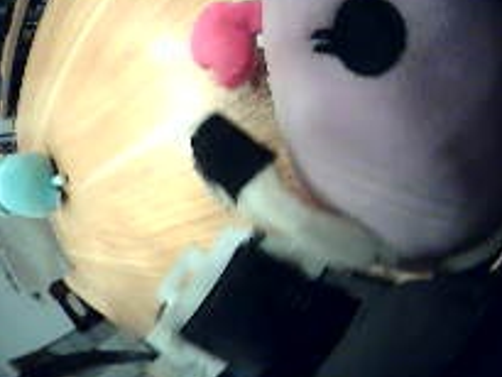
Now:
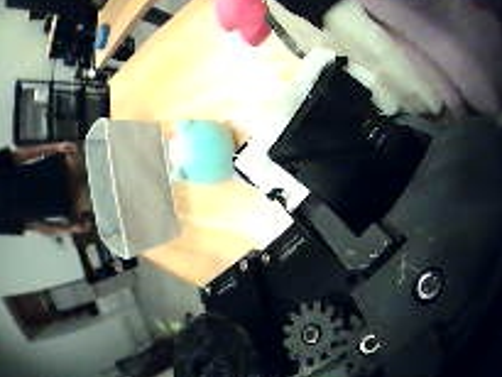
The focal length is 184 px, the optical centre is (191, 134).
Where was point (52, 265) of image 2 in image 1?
[41, 322]
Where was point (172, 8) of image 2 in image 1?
hidden
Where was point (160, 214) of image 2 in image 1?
[44, 250]
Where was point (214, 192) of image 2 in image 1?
[66, 222]
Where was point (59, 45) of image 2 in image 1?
out of view
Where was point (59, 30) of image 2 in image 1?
out of view
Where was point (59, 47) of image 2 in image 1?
out of view
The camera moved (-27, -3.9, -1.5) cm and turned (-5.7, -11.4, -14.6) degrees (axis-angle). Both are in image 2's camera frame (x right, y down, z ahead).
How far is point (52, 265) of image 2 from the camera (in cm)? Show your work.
Same point in image 1: (41, 322)
Lens distortion: too large to triangulate
Depth ≈ 171.0 cm
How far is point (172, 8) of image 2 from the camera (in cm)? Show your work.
Same point in image 1: hidden, so can't triangulate
Depth ≈ 163.7 cm
